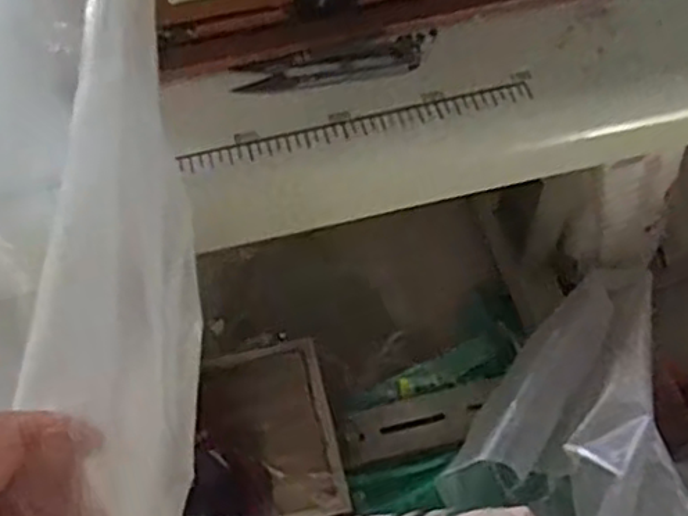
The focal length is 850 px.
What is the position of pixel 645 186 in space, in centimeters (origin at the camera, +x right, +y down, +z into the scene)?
(35.7, -8.5, 103.6)

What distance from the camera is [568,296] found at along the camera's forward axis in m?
1.140

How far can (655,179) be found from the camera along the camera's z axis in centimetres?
103.8

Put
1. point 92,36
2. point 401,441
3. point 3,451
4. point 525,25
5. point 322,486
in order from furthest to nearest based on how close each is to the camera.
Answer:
point 401,441, point 322,486, point 525,25, point 92,36, point 3,451

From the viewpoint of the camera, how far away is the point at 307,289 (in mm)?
1216

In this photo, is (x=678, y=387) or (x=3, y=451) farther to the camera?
(x=678, y=387)

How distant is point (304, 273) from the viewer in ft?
3.992

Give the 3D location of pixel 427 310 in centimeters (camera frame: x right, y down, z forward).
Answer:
(11.8, 7.3, 121.8)

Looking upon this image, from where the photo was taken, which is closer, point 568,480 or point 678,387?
point 568,480

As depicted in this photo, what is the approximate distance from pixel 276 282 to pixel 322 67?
756mm

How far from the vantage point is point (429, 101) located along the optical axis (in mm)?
463

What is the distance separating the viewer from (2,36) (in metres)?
0.404

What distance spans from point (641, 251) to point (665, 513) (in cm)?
34.8

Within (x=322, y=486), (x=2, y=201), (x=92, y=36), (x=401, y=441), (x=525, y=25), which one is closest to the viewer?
(x=92, y=36)

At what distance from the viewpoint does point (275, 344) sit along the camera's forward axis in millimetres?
1023

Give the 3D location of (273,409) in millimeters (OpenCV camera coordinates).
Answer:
(-84, 181, 1019)

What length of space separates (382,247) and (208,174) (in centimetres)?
79.2

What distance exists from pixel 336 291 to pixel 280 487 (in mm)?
316

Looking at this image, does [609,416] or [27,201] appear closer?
[27,201]

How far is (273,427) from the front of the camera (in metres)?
1.016

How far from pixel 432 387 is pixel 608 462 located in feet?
1.044

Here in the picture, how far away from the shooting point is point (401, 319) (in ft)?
4.002

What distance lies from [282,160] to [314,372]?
61.8 cm
